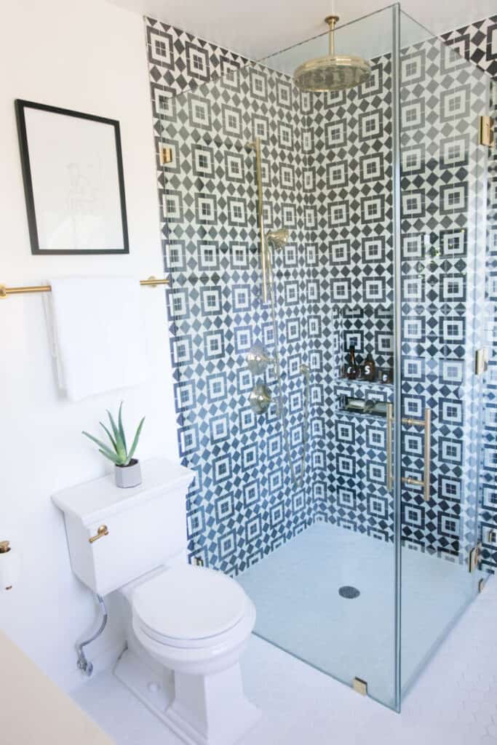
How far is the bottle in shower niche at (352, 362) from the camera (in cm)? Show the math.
Edge pixels: (351, 345), (353, 379)
Real size ≈ 13.0 cm
Size in pixels = √((353 − 351)² + (379 − 345)²) = 34 px
Focal length ≈ 530 px
Depth = focal length × real size / size in pixels = 530 × 13.0 / 34 = 202.6 cm
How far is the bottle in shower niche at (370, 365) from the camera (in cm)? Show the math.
Edge pixels: (368, 353), (371, 381)
Real size ≈ 10.1 cm
Size in pixels = √((371 − 368)² + (381 − 353)²) = 28 px
Depth = focal length × real size / size in pixels = 530 × 10.1 / 28 = 191.2 cm
